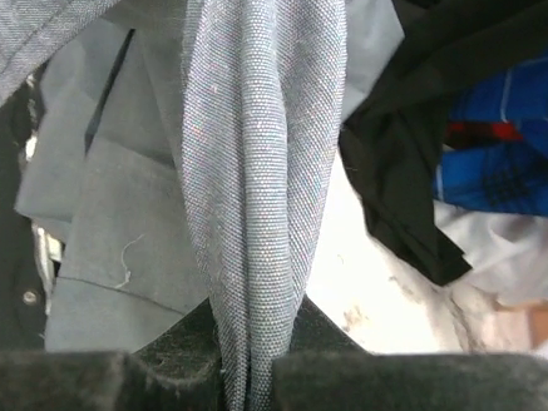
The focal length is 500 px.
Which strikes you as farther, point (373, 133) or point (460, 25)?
point (373, 133)

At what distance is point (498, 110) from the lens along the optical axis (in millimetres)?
398

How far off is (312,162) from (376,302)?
1.365ft

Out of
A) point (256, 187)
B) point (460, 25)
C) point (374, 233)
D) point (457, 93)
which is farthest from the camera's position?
point (374, 233)

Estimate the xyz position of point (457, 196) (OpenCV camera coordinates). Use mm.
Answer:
(187, -10, 499)

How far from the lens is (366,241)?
49.8 centimetres

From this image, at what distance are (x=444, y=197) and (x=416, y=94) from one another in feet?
0.381

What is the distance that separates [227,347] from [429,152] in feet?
1.466

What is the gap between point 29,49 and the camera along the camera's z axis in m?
0.122

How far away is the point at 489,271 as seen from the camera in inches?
18.84

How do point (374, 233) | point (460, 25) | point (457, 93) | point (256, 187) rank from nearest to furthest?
1. point (256, 187)
2. point (460, 25)
3. point (457, 93)
4. point (374, 233)

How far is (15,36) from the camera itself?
122 millimetres

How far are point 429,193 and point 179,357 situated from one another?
444mm

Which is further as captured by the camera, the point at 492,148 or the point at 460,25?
the point at 492,148

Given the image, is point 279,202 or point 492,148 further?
point 492,148

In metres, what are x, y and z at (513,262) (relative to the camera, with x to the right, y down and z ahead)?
(0.230, 0.055, 0.467)

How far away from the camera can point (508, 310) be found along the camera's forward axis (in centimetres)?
50.6

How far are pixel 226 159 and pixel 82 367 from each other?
0.058 metres

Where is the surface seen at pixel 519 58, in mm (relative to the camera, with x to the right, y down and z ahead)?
(173, -103, 339)

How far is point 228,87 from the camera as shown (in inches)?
3.54

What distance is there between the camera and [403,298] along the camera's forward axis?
49.6 centimetres

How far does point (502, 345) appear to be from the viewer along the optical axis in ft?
1.689

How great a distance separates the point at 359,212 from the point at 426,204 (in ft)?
0.222
